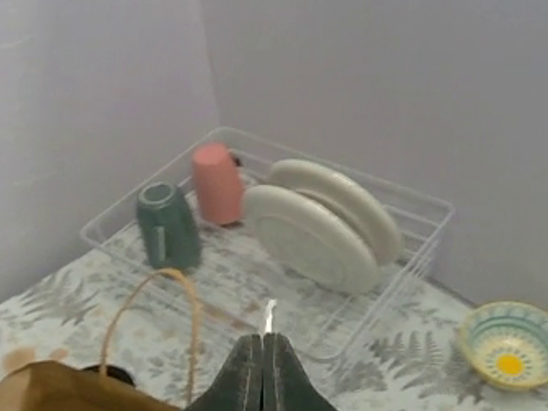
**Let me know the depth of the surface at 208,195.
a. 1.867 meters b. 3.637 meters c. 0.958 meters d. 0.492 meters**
c

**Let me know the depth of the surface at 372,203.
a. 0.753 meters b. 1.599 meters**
a

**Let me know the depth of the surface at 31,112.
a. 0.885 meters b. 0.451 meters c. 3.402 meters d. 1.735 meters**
a

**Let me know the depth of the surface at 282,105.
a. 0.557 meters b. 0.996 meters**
b

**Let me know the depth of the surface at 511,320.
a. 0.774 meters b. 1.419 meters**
a

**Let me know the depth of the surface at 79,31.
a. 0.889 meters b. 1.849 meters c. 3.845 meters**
a

